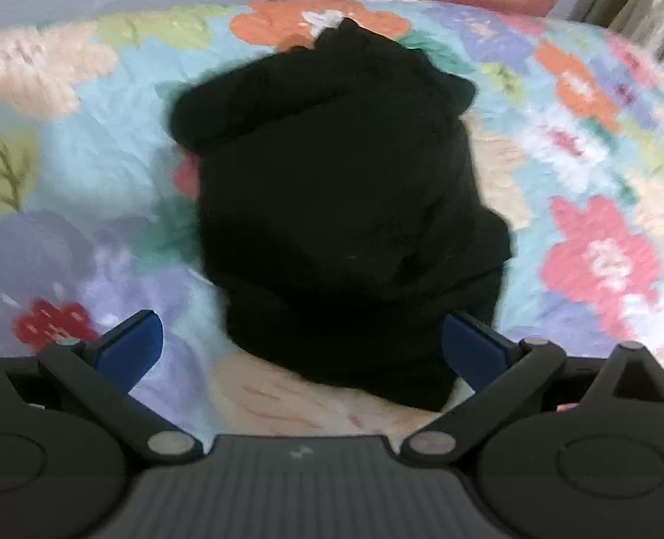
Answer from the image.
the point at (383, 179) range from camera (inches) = 9.2
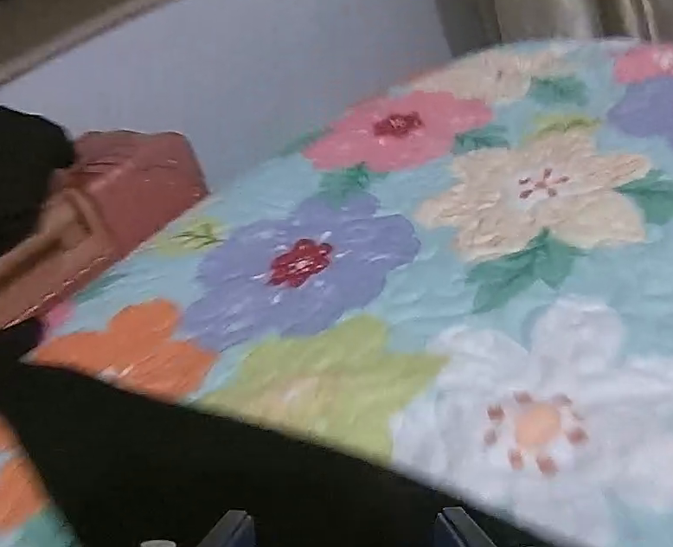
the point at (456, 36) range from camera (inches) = 47.7
